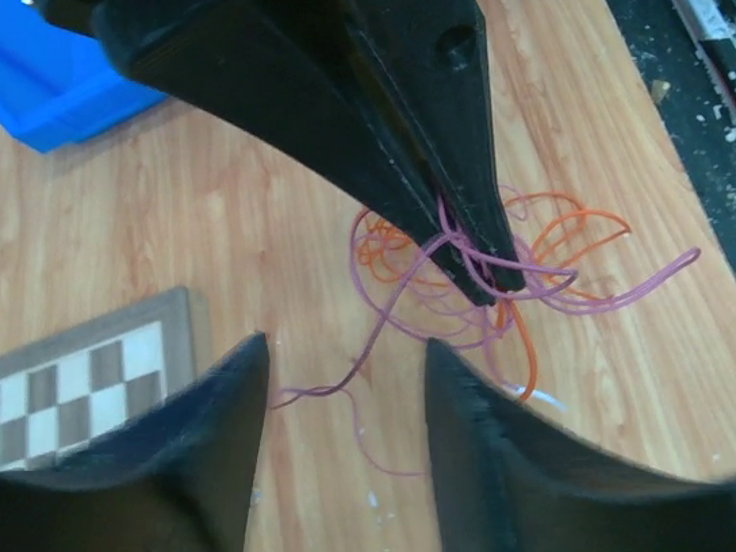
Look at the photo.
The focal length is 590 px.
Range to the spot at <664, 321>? approx. 30.1 cm
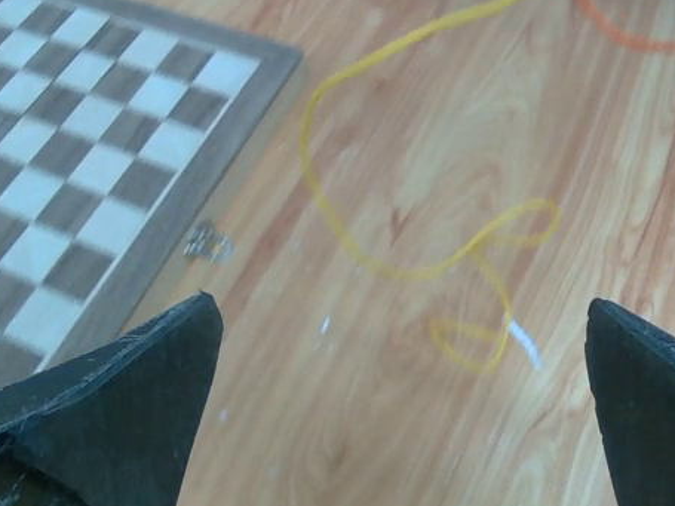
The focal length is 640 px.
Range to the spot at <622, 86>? approx. 40.7 cm
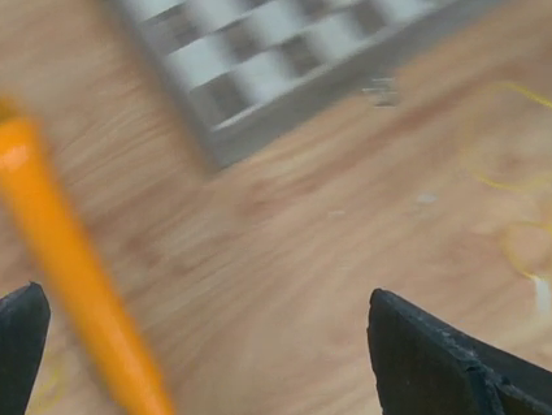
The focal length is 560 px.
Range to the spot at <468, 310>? approx. 41.2 cm
